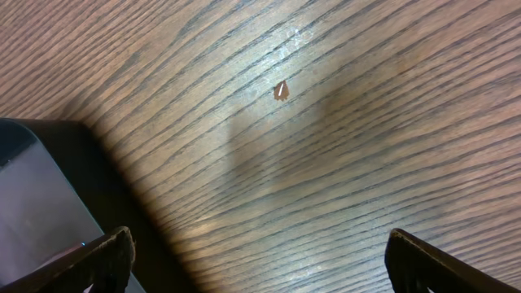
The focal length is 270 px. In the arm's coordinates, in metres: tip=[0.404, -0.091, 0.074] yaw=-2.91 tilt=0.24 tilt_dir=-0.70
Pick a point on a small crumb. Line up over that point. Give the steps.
Small crumb: pixel (281, 89)
Spot straight below the gripper: (276, 172)
Gap right in the picture ~ 0.002 m
Gap up in the picture ~ 0.052 m
Picture right, in the arm's axes = (cos(yaw), sin(yaw)) = (cos(-2.91), sin(-2.91)) = (-0.973, -0.230)
Picture up, in the arm's axes = (-sin(yaw), cos(yaw)) = (0.230, -0.973)
Move = gap right * picture right + gap up * picture up = 0.002 * (-0.973, -0.230) + 0.052 * (0.230, -0.973) = (0.010, -0.051) m
Target = tip + move = (0.404, -0.091) + (0.010, -0.051) = (0.414, -0.142) m
Distance to move = sqrt(0.010**2 + (-0.051)**2) = 0.052 m
Lined up to begin with (within 0.02 m)? 0.052 >= 0.02, so no
